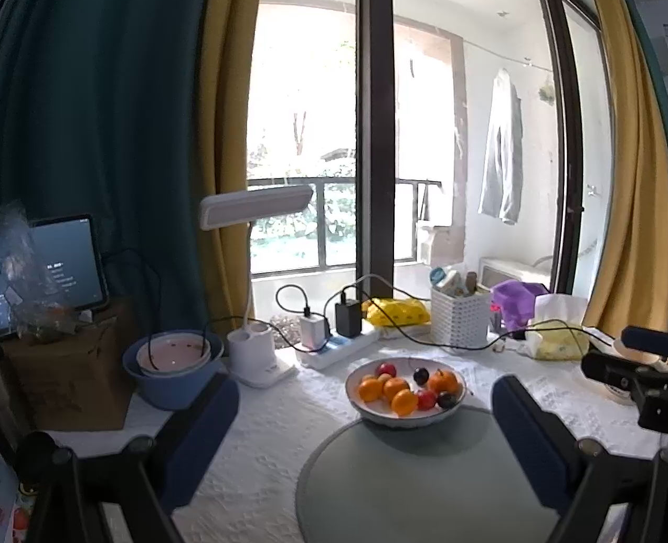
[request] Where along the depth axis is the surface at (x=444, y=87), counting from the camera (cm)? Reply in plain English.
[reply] It's 86.4 centimeters away.
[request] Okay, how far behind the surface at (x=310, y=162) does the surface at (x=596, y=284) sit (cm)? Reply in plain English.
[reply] Roughly 22.1 centimeters.
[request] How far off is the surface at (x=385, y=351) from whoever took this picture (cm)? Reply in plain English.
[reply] About 60.7 centimeters from the camera.
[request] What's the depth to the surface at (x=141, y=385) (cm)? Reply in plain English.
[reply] The depth is 37.0 centimeters.
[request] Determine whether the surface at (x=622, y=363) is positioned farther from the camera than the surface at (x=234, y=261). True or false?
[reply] false
